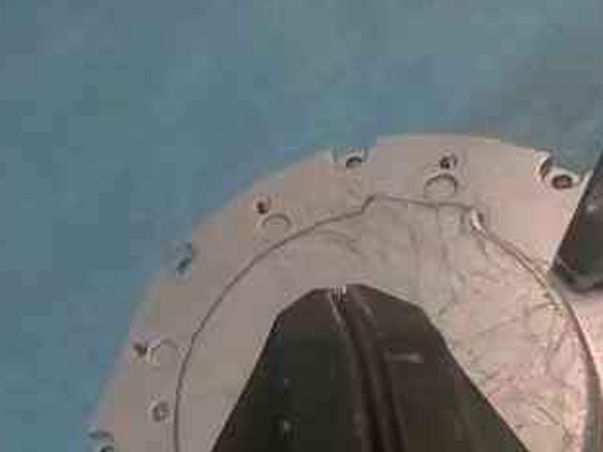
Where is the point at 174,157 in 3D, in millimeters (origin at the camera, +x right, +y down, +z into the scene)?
(-37, -20, 219)

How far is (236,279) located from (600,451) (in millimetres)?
63

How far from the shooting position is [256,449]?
6.9 cm

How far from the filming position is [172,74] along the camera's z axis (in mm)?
249

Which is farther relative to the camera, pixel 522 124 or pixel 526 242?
pixel 522 124

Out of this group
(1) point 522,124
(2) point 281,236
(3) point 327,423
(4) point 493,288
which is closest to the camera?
(3) point 327,423

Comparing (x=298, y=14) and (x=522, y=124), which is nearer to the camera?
(x=522, y=124)

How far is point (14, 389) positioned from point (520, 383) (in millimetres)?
118

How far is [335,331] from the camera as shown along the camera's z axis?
8.0 centimetres

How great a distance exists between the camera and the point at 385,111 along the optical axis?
0.22 meters

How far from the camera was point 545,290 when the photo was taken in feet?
0.37

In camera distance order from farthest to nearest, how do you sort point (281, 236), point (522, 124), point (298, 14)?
point (298, 14) → point (522, 124) → point (281, 236)

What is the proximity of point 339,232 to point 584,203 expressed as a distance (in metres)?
0.04

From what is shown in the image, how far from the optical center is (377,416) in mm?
69

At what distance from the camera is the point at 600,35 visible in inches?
8.95

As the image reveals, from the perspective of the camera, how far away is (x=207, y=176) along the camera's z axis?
0.21m

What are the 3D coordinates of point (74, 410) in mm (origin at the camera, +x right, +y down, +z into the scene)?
(-50, 41, 161)

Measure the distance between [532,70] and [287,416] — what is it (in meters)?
0.18

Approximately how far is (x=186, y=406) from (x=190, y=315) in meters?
0.02

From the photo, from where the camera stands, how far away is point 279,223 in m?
0.14

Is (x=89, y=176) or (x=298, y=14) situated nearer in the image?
(x=89, y=176)

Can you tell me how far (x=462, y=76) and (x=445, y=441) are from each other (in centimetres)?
17.4

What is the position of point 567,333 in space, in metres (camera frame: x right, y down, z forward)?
(0.037, 0.015, 0.107)
